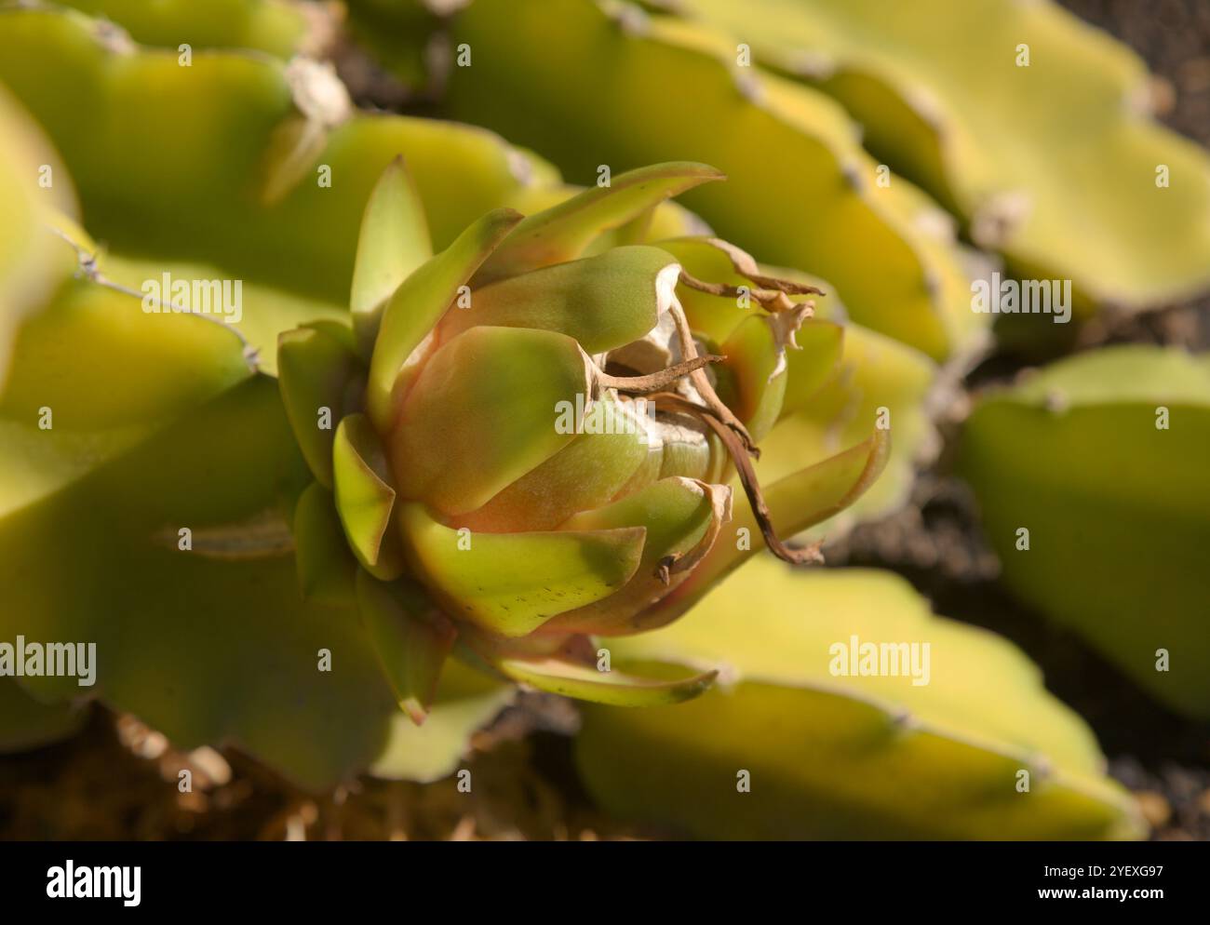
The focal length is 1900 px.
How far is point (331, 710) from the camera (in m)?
0.328
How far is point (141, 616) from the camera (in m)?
0.320
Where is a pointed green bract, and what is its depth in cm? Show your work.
Position in the image: (517, 569)
Opposite edges: (410, 560), (633, 572)
Size in pixels = √((633 - 410)² + (572 - 560)²) = 223 px
Physical size ≈ 3.3 cm
Depth = focal length × physical size / size in pixels = 1900 × 3.3 / 223 = 28.1 cm
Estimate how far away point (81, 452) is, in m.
0.314
